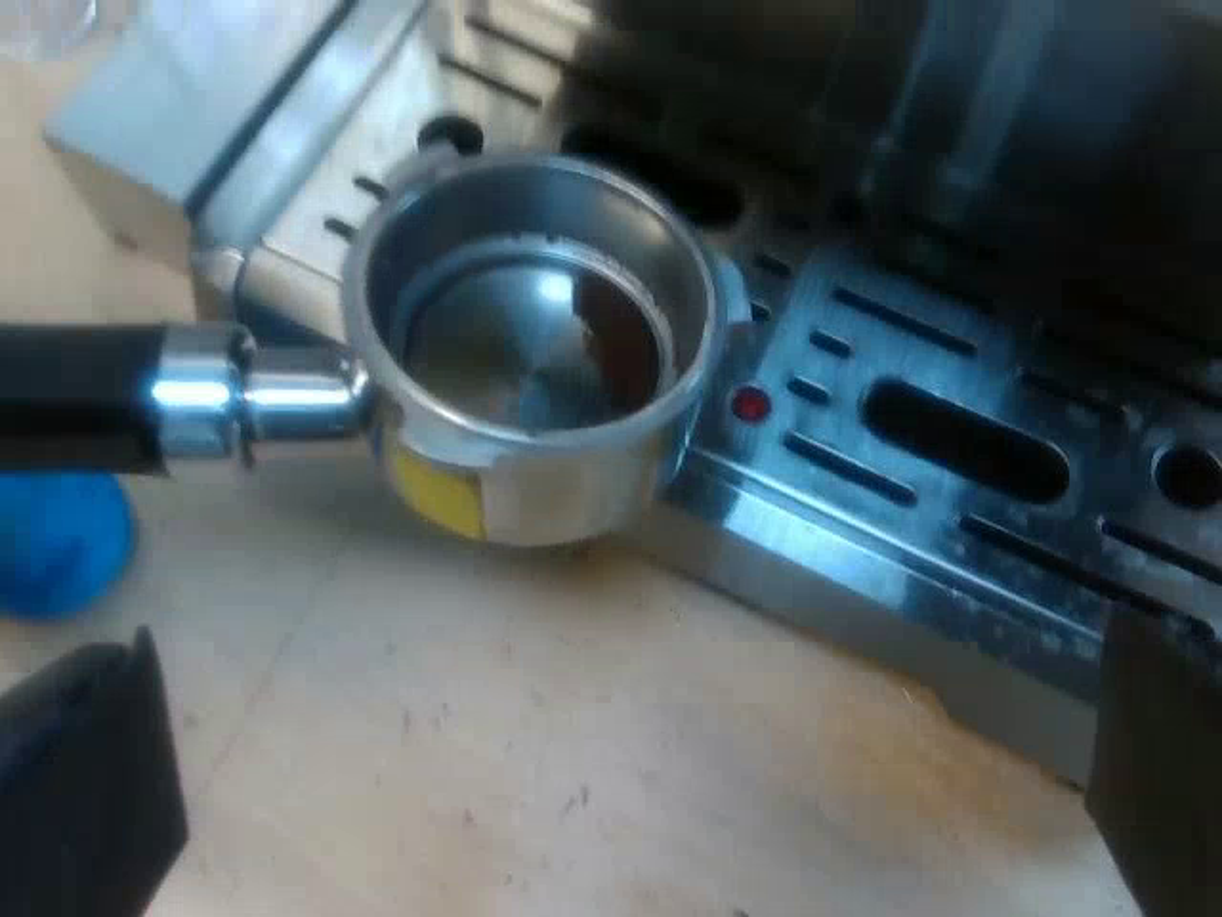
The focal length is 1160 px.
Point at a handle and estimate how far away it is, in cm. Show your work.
Pixel: (77, 392)
Edges: (187, 325), (187, 459)
Apparent span = 459 - 325 = 134 px
Physical span ~ 2.3 cm
Depth = focal length * physical span / apparent span = 1160 * 2.3 / 134 = 19.9 cm
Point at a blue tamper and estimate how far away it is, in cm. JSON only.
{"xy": [56, 545], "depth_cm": 32.1}
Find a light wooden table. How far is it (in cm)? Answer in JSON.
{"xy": [573, 767], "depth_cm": 32.6}
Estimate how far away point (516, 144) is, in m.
0.335
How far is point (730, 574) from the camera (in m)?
0.316
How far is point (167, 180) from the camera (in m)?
0.332
